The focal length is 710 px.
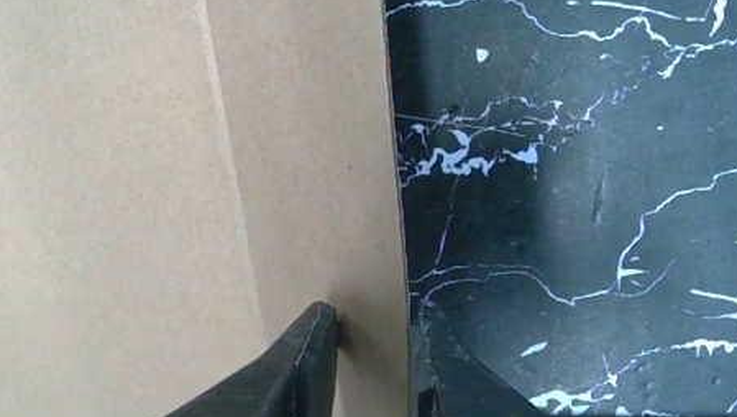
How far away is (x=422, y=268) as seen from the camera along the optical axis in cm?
25.0

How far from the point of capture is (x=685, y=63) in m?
0.227

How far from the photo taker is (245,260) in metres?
0.204

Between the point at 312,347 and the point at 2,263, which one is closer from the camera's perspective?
the point at 312,347

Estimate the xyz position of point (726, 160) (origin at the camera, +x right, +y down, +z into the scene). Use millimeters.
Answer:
(117, -16, 227)

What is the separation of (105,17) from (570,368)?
0.188 metres

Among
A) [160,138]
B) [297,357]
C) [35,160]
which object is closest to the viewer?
[297,357]

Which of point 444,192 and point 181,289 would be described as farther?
point 444,192

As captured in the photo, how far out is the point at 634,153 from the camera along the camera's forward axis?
0.232m

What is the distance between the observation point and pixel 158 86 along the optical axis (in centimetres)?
21.3

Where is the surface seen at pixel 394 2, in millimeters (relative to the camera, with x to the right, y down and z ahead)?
(9, -69, 242)

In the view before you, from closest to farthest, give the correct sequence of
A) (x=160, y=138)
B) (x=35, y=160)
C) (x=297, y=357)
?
1. (x=297, y=357)
2. (x=160, y=138)
3. (x=35, y=160)

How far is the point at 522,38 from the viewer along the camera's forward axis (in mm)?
236

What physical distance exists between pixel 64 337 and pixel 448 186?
0.137m

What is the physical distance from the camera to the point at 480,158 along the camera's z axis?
0.794ft

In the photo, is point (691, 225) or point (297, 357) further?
point (691, 225)

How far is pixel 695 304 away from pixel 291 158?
14.5 centimetres

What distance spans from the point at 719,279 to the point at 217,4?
0.592ft

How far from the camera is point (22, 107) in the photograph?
0.236 meters

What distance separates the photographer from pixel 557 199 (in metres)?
0.238

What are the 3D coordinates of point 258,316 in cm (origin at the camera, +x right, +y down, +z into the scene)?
(-3.1, 3.1, 20.3)

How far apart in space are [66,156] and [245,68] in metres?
0.075
